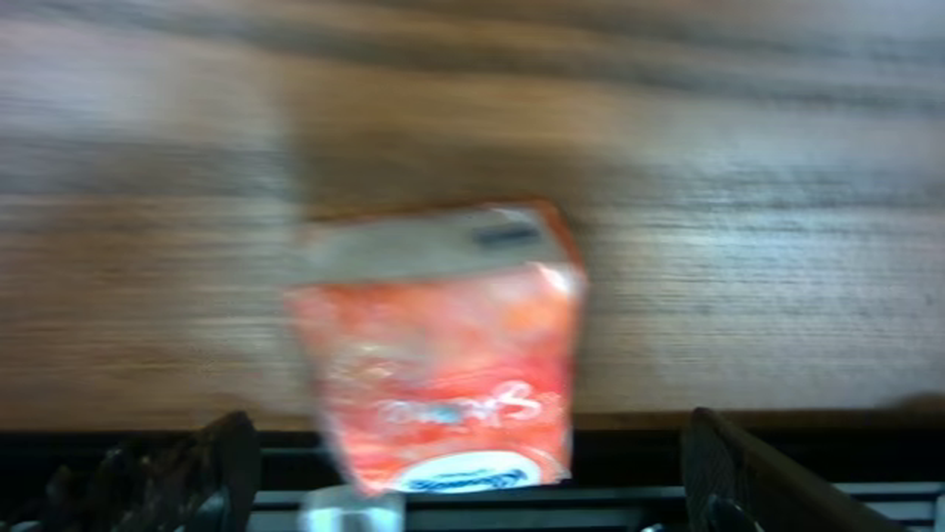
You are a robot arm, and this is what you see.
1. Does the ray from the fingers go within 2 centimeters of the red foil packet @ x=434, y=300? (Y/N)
N
